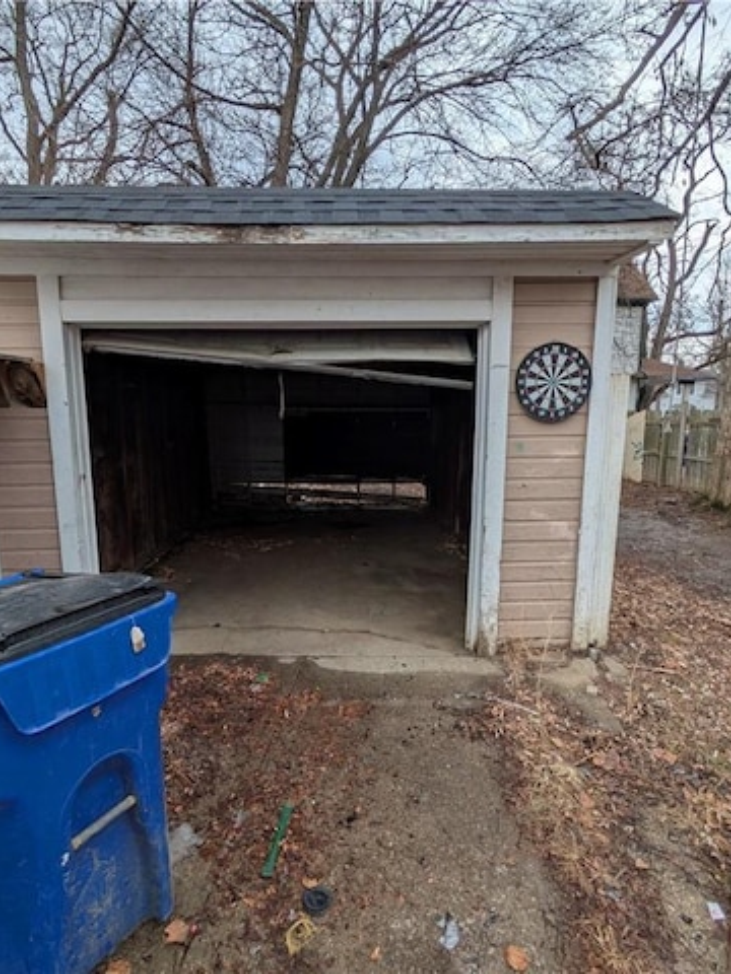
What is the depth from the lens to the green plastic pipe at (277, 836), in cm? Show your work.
Edges: (289, 803), (265, 878)
Real size parallel to the image plane: about 30.4 cm
Apparent size = sqrt((289 - 265)^2 + (878 - 803)^2) = 79 px
Focal length: about 550 px
Depth = focal length * real size / apparent size = 550 * 30.4 / 79 = 211.6 cm
